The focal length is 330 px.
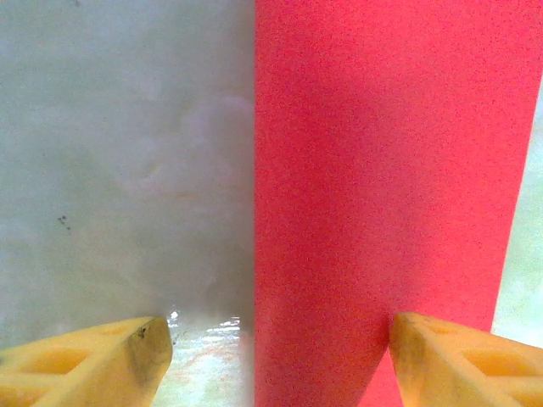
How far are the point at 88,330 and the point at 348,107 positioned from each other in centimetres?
8.3

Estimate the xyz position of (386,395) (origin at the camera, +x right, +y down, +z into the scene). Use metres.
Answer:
(0.039, 0.065, 0.112)

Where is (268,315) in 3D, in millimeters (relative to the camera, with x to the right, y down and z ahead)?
(-1, 32, 95)

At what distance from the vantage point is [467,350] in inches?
2.73

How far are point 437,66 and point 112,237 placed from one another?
95 mm

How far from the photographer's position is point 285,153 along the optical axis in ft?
0.279

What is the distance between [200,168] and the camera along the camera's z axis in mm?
82

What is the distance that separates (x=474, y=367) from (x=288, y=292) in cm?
4.7

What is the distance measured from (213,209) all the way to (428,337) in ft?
0.193

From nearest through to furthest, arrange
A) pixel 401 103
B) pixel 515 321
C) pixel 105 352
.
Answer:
pixel 105 352
pixel 401 103
pixel 515 321

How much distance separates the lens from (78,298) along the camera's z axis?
84mm

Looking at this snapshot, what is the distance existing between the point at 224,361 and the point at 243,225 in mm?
42

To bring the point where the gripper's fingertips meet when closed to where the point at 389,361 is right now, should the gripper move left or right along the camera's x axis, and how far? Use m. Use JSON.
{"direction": "right", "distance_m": 0.038}

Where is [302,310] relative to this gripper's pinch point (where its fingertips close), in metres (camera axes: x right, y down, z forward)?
(0.008, 0.002, 0.002)

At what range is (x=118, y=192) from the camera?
79 mm

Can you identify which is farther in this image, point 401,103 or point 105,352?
point 401,103

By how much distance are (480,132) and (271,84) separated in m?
0.063

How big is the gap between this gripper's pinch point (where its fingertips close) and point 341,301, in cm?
2.0

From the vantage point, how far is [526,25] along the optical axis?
3.58 inches

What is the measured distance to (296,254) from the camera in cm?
9.2

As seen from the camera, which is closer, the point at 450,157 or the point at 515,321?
the point at 450,157

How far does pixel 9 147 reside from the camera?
72 mm

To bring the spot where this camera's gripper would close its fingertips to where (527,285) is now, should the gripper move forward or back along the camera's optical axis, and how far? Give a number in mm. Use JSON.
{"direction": "forward", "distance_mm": 22}

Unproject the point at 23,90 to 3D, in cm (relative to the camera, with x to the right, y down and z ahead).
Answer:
(-5.3, -2.4, 7.0)

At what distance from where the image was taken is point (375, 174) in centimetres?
9.2

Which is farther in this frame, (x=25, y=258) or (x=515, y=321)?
(x=515, y=321)

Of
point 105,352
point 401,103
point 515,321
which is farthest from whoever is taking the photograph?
point 515,321
